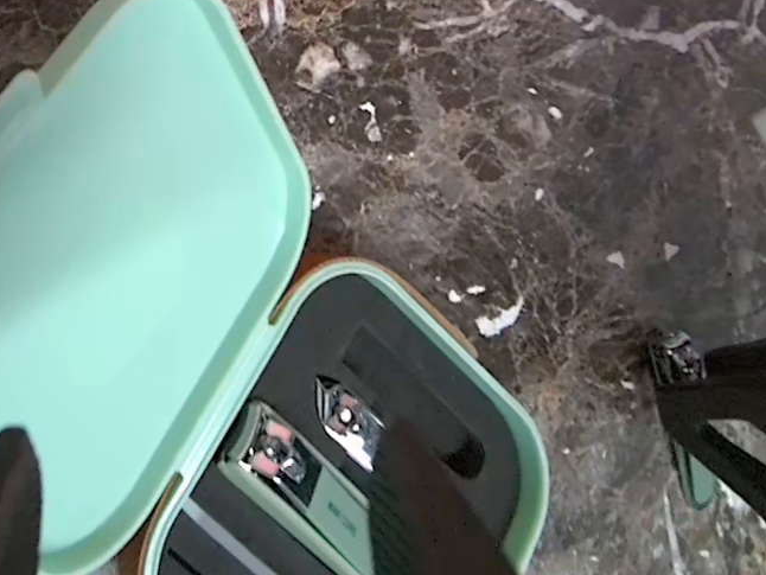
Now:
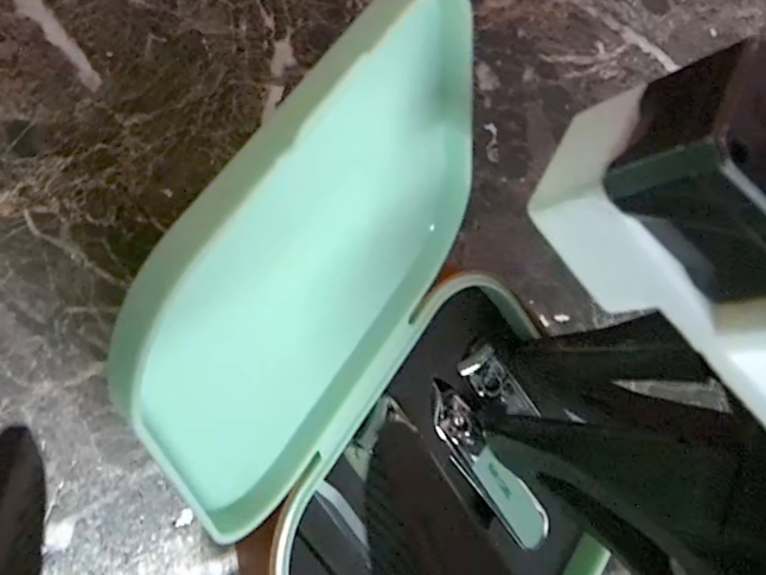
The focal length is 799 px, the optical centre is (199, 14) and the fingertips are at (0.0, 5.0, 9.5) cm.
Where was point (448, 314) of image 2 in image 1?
[317, 307]
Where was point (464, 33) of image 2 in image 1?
[227, 23]
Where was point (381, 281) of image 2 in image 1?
[231, 286]
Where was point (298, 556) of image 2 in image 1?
out of view
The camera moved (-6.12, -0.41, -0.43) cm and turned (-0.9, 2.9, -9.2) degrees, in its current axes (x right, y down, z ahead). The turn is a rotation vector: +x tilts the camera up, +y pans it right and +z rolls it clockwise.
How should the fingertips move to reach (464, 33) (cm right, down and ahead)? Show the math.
Match in image 1: (227, 23)
Lens distortion: small
Without the rotation = (227, 23) rotated by (0.9, -2.9, 9.2) degrees = (186, 12)
Shift in x = 186 - 464 = -278 px
Pixels from centre = 186 - 199 = -13 px
Depth = (focal length * move right - pixels from centre * move ahead) / shift = (799 * (-6.12) - (-13) * (-0.43)) / (-278) = (-4889.88 - 5.59) / (-278) = -4895.47 / (-278) = 17.6 cm
Right of the camera = (x - centre x) * depth / focal length = (464 - 199) * 17.6 / 799 = 5.8 cm
Down from the camera = (y - centre y) * depth / focal length = (33 - 14) * 17.6 / 799 = 0.4 cm
Offset = (right, down, depth) - fingertips = (5.8, 0.4, 17.6) - (0.0, 5.0, 9.5) = (5.8, -4.6, 8.1) cm
Between the fingers? no
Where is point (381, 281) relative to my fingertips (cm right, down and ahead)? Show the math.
Match in image 1: (231, 286)
Lens distortion: small
Without the rotation = (231, 286) rotated by (0.9, -2.9, 9.2) degrees = (148, 271)
Shift in x = 148 - 381 = -233 px
Pixels from centre = 148 - 199 = -51 px
Depth = (focal length * move right - pixels from centre * move ahead) / shift = (799 * (-6.12) - (-51) * (-0.43)) / (-233) = (-4889.88 - 21.93) / (-233) = -4911.81 / (-233) = 21.1 cm
Right of the camera ~ 4.8 cm
Down from the camera ~ 6.6 cm
Offset = (right, down, depth) - fingertips = (4.8, 6.6, 21.1) - (0.0, 5.0, 9.5) = (4.8, 1.6, 11.6) cm
Between the fingers? no
